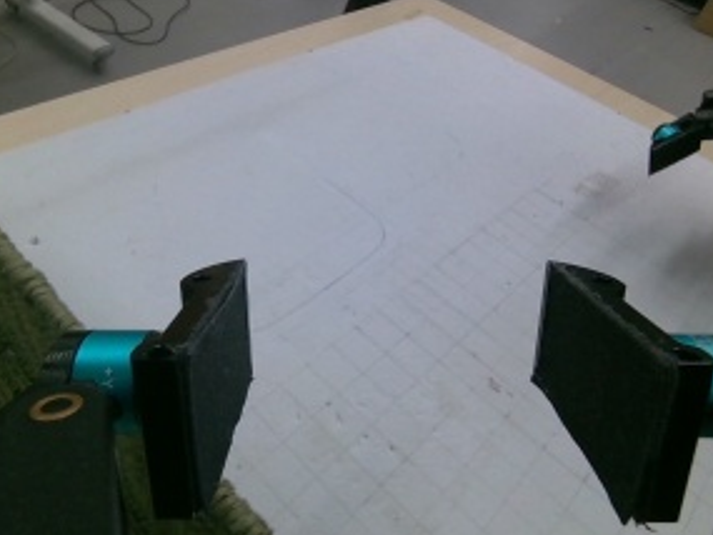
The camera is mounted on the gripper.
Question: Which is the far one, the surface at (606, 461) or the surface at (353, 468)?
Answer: the surface at (353, 468)

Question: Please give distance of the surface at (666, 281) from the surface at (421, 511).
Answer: 262 millimetres

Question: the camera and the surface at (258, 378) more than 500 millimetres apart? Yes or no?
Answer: no

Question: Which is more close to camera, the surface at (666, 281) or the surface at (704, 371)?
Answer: the surface at (704, 371)

